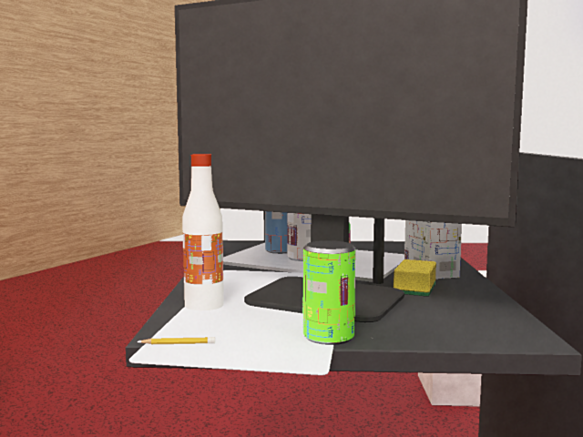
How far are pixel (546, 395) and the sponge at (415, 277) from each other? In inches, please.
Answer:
14.9 in
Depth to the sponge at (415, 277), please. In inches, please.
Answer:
38.7 in
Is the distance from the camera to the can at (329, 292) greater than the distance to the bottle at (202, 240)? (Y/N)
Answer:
N
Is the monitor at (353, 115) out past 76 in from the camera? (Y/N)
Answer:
N
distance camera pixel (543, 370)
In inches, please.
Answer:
29.2 in
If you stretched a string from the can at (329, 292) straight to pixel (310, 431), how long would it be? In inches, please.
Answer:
56.8 in
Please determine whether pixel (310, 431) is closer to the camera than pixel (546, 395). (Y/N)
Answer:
N
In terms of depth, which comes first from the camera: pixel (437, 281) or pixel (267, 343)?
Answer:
pixel (267, 343)
